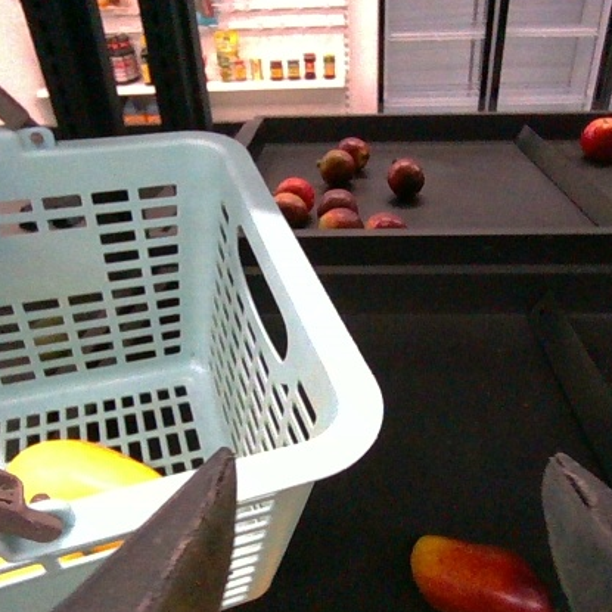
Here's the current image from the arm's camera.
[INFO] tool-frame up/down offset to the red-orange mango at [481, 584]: 12.4 inches down
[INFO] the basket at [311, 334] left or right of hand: Left
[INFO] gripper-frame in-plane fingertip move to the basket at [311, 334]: 0.8 inches left; 2.3 inches down
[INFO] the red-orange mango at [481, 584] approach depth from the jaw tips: 8.6 inches
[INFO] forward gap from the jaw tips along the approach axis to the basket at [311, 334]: 5.9 inches
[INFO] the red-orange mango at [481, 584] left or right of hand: Right
